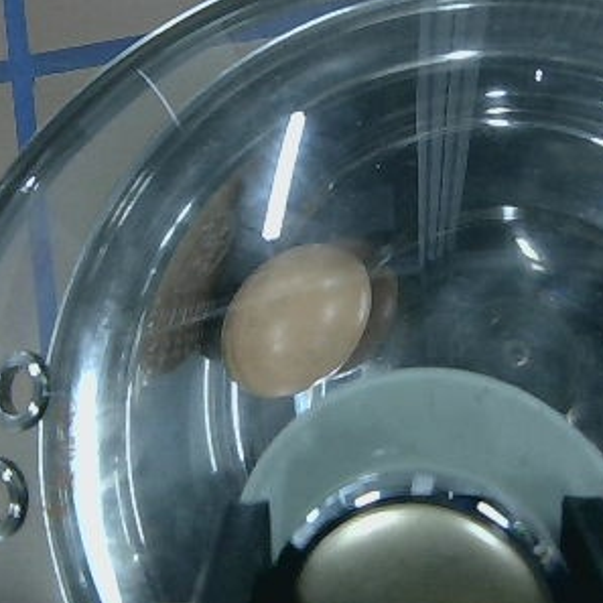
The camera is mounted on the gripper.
If someone named the wrong side of the lid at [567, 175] for the smooth tan egg at [301, 313] from the camera's view, which side would the error say: left or right? Right
With image x growing to the right, if the target is the lid and the gripper is at the smooth tan egg at [301, 313], is the error (target x minus gripper x) negative or positive? Positive
Suppose the image is a map with north at the bottom. Is the lid north of the smooth tan egg at [301, 313]? No
